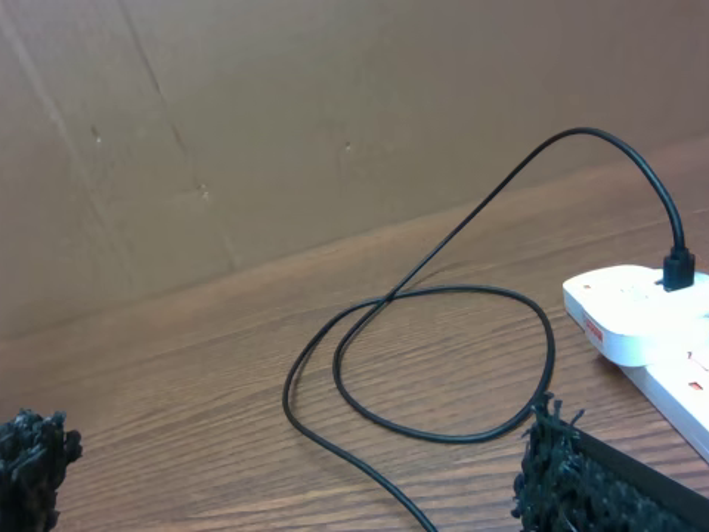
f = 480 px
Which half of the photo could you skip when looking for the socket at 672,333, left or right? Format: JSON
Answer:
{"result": "left"}
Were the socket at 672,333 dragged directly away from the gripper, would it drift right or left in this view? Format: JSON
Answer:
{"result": "right"}
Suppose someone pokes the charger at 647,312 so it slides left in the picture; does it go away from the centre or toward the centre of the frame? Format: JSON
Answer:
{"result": "toward the centre"}
